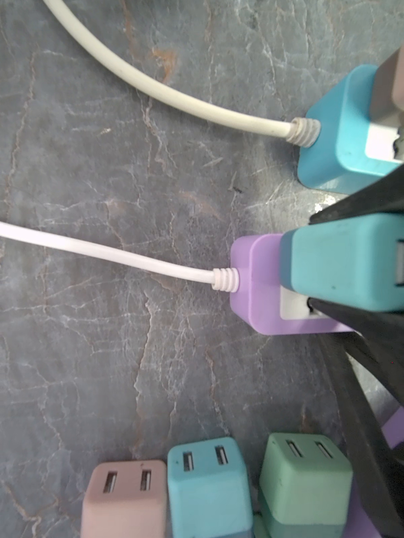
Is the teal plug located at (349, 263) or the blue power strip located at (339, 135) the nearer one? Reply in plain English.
It's the teal plug.
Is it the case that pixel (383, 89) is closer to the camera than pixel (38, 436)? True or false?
True.
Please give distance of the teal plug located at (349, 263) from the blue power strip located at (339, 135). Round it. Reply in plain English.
Around 8 cm, point to point.
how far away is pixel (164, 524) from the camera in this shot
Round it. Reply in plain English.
Depth: 12 cm.
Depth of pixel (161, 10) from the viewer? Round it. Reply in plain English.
Roughly 12 cm.
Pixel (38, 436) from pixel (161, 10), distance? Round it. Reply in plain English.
The distance is about 25 cm.
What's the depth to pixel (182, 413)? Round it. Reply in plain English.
14 cm or so.
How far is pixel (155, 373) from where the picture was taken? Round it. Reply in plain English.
Pixel (155, 373) sits about 14 cm away.
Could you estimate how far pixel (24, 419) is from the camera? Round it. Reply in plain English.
Around 13 cm.
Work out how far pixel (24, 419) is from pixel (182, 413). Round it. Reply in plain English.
Approximately 9 cm.
